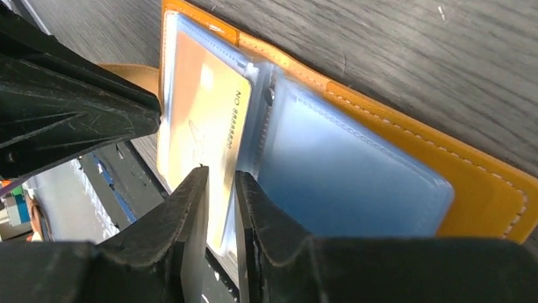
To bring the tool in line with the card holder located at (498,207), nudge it right.
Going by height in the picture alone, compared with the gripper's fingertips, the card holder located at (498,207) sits lower.
